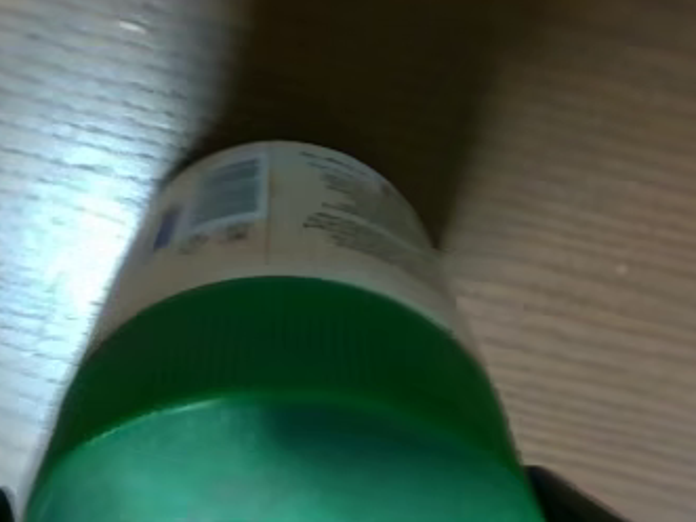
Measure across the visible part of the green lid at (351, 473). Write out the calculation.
Actual size ≈ 5.2 cm
Edges: (41, 473), (520, 473)
Size in the image = 520 − 41 = 479 px
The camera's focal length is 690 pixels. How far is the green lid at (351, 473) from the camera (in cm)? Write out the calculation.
Depth = focal length × actual size ÷ size in the image = 690 × 5.2 ÷ 479 = 7.5 cm
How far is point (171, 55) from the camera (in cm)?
13.1
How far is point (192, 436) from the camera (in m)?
0.071
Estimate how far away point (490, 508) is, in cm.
7.3
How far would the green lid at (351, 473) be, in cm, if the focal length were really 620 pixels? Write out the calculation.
Depth = focal length × actual size ÷ size in the image = 620 × 5.2 ÷ 479 = 6.7 cm
